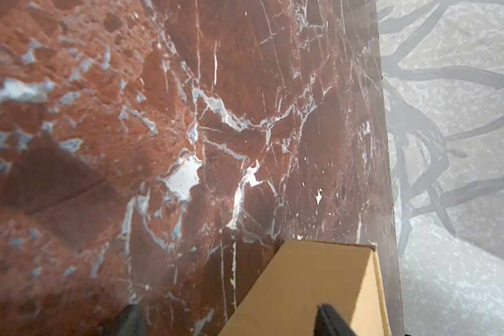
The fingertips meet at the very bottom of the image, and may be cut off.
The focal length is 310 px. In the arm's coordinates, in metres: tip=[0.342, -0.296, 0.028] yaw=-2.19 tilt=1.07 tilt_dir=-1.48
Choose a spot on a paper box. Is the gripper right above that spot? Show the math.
Paper box: at (288, 324)
Going straight down, the gripper lands at: (164, 307)
Offset right in the picture: about 0.040 m
Offset up in the picture: about -0.012 m
Picture right, in the arm's axes = (cos(yaw), sin(yaw)) = (cos(-2.19), sin(-2.19)) = (-0.580, -0.814)
Picture up, in the arm's axes = (-sin(yaw), cos(yaw)) = (0.814, -0.580)
Move = offset right * picture right + offset up * picture up = 0.040 * (-0.580, -0.814) + (-0.012) * (0.814, -0.580) = (-0.033, -0.026) m
New position = tip + move = (0.342, -0.296) + (-0.033, -0.026) = (0.309, -0.322) m
Distance to move = sqrt((-0.033)^2 + (-0.026)^2) = 0.042 m
Lined up (within 0.02 m)? 0.042 >= 0.02, so no
